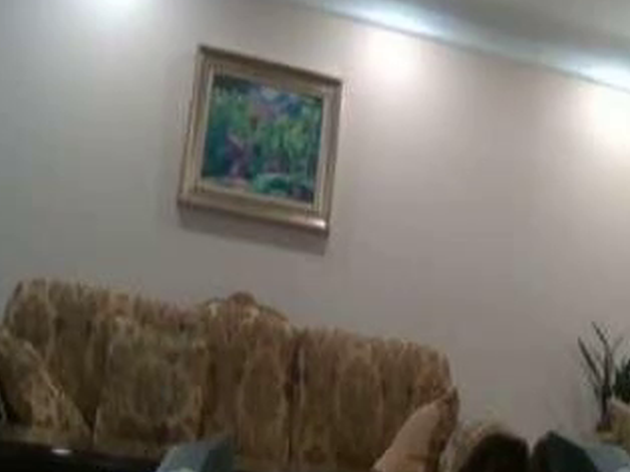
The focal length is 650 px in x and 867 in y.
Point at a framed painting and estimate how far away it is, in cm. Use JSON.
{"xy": [259, 137], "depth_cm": 336.5}
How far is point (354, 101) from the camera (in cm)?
351.8
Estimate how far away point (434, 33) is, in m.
3.684
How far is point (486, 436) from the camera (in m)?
2.381
